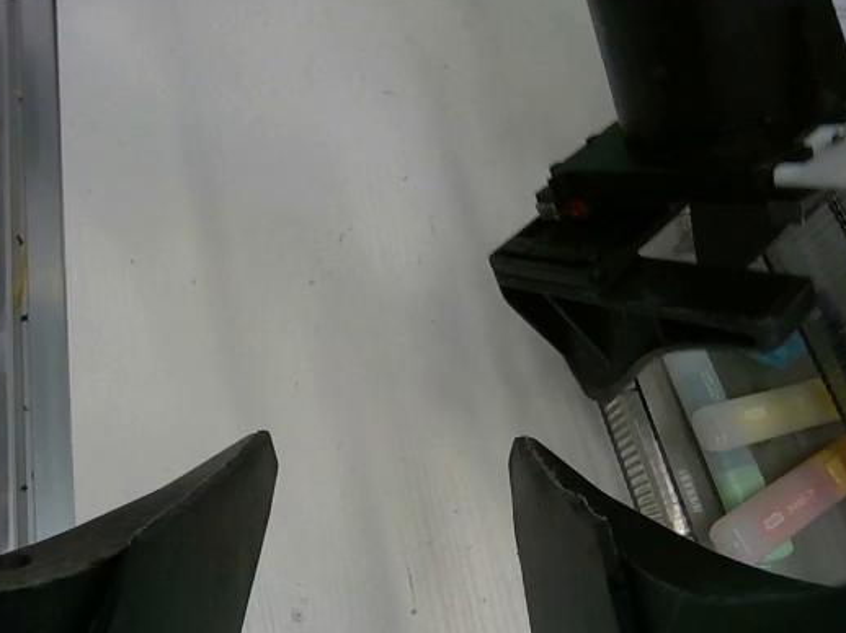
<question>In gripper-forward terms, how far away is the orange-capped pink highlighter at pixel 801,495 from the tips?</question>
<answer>The orange-capped pink highlighter at pixel 801,495: 73 mm.</answer>
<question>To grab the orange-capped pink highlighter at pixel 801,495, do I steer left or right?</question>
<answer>For the orange-capped pink highlighter at pixel 801,495, it's right.</answer>
